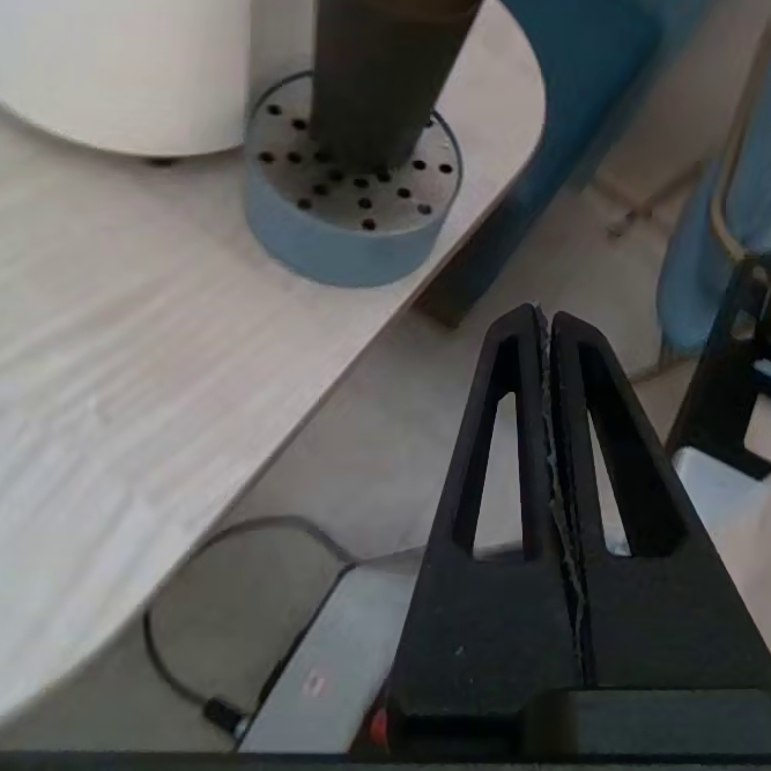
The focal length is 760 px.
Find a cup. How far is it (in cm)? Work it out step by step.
Pixel: (392, 42)
Endpoints: (316, 49), (456, 57)
Apparent size = sqrt((456 - 316)^2 + (57 - 49)^2) = 140 px
True size ≈ 6.3 cm
Depth = focal length * true size / apparent size = 760 * 6.3 / 140 = 34.2 cm
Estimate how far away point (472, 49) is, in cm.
55.2
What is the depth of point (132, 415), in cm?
35.6
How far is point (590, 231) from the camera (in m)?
1.546
